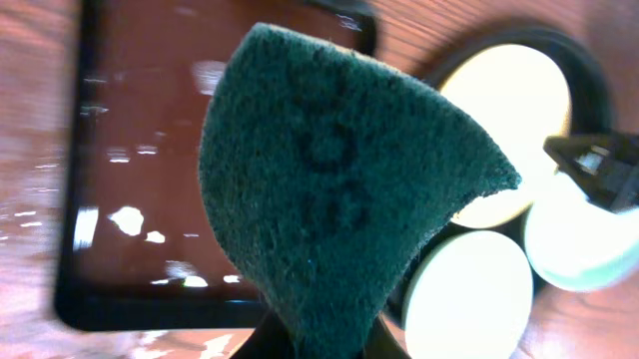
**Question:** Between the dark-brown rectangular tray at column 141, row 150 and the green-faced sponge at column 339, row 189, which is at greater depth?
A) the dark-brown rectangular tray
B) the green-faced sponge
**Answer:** A

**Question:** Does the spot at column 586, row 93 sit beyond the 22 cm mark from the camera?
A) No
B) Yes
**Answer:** B

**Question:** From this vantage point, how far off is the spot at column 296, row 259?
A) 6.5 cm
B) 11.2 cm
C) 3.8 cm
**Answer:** A

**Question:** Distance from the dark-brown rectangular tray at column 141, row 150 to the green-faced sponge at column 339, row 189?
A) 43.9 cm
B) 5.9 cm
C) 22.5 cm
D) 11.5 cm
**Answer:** C

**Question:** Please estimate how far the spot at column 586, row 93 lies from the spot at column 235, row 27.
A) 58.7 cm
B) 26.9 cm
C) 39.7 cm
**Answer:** C

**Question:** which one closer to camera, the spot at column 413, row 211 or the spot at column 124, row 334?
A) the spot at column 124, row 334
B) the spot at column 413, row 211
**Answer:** B

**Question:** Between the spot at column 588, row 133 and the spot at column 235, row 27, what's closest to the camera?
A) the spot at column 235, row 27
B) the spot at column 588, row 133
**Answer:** A

